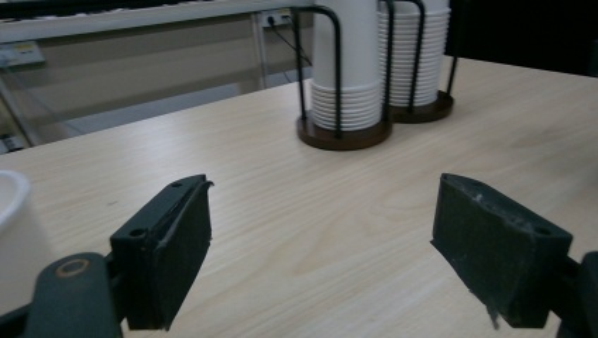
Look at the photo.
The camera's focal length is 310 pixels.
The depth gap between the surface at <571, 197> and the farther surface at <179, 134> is 5.8 inches.
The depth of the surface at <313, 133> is 12.5 inches.
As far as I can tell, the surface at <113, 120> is 60.6 inches from the camera.
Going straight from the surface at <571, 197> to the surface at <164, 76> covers 64.3 inches.
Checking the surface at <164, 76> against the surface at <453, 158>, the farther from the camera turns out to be the surface at <164, 76>.
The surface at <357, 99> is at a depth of 11.7 inches.
